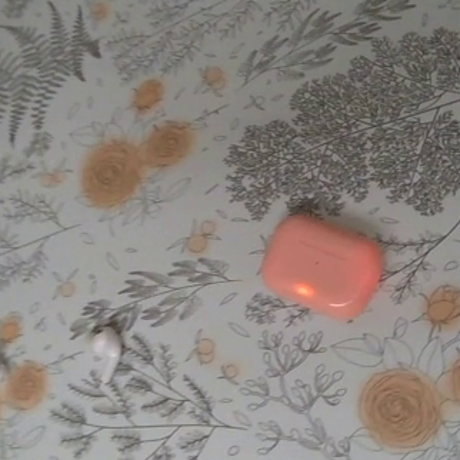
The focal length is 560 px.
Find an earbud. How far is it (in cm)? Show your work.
Pixel: (105, 342)
Edges: (101, 329), (114, 370)
Size in the image = sqrt((114 - 101)^2 + (370 - 329)^2) = 43 px
True size: about 2.6 cm
Distance = focal length * true size / size in the image = 560 * 2.6 / 43 = 33.9 cm
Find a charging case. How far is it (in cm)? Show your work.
Pixel: (320, 266)
Edges: (269, 247), (376, 287)
Size in the image = sqrt((376 - 269)^2 + (287 - 247)^2) = 114 px
True size: about 5.8 cm
Distance = focal length * true size / size in the image = 560 * 5.8 / 114 = 28.5 cm
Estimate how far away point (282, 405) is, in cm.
29.5
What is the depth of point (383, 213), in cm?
29.9
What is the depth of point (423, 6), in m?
0.315
